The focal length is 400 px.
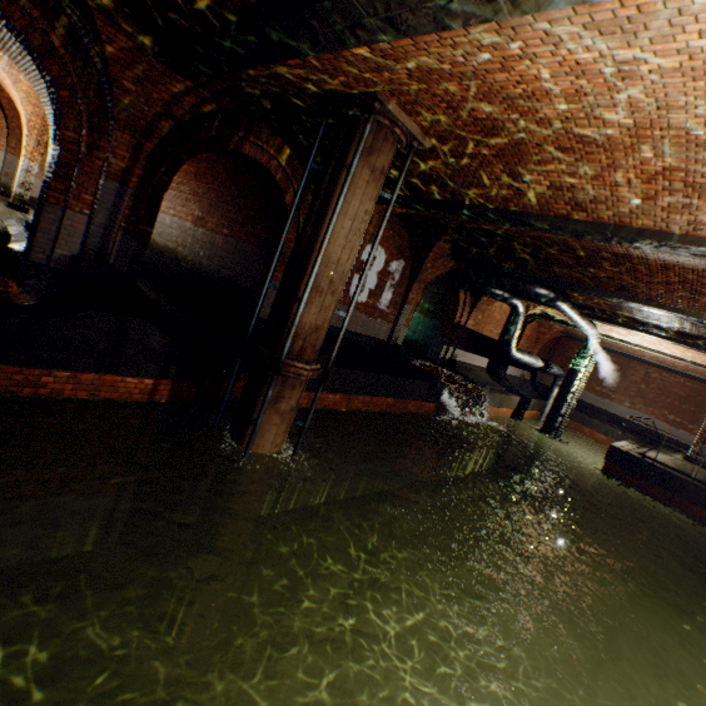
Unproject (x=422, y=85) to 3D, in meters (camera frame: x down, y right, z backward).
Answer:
(-3.39, 0.88, -4.97)

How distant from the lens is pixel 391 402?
1280 cm

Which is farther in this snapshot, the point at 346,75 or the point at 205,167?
the point at 205,167

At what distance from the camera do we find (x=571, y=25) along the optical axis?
3068 mm

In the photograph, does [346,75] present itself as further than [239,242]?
No

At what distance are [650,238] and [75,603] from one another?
1104 centimetres

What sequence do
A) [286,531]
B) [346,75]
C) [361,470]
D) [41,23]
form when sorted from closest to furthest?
[346,75]
[41,23]
[286,531]
[361,470]

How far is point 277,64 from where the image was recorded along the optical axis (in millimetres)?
5422

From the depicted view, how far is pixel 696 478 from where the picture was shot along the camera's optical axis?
599 inches

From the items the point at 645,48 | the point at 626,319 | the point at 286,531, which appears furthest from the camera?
the point at 626,319

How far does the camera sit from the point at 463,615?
11392mm

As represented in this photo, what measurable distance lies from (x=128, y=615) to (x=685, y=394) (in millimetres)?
29972

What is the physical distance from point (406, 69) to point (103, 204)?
6018 millimetres

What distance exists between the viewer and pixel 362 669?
848cm

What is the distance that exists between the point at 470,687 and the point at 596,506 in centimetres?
1042

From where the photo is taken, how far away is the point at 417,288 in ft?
48.7

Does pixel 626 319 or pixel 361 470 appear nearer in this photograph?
pixel 361 470

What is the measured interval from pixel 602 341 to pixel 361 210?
22.1m

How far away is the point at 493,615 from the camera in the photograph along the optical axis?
11.7 metres

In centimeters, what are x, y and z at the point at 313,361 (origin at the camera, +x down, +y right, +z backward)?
(13, -68, -701)

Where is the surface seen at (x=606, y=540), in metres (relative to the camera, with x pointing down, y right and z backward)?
(7.48, 10.18, -16.16)

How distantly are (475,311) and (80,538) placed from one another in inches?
634

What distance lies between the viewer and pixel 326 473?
11823 millimetres
